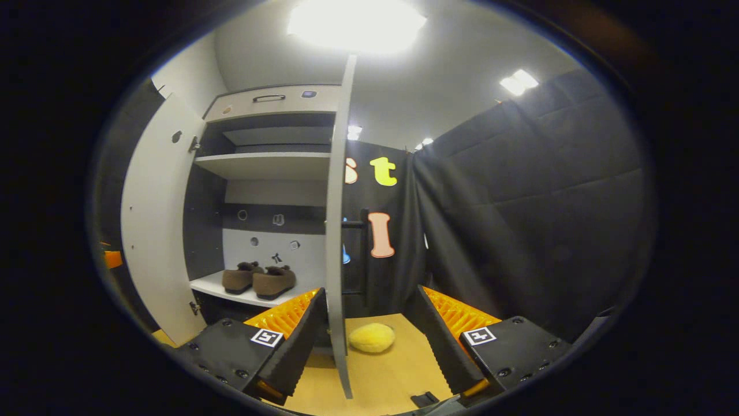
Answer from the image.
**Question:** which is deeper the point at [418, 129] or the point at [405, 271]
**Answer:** the point at [418, 129]

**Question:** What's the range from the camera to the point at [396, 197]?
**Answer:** about 1.30 metres

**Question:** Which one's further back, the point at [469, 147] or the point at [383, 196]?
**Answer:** the point at [383, 196]

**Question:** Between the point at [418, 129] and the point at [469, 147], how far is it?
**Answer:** about 0.69 metres

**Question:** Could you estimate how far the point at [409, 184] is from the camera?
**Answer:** about 1.35 metres

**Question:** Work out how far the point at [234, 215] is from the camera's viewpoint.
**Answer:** about 0.62 metres

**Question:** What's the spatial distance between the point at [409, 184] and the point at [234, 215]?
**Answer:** about 1.16 metres

